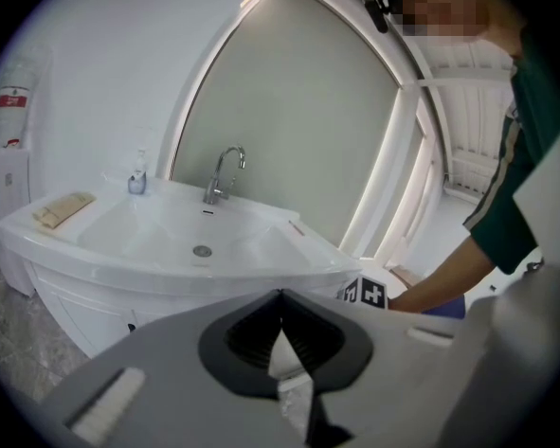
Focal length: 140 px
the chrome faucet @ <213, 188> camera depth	0.535 meters
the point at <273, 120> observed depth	0.700 meters
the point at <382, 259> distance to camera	1.932 meters
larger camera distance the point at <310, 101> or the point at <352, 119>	the point at <352, 119>
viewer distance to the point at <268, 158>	0.783 meters
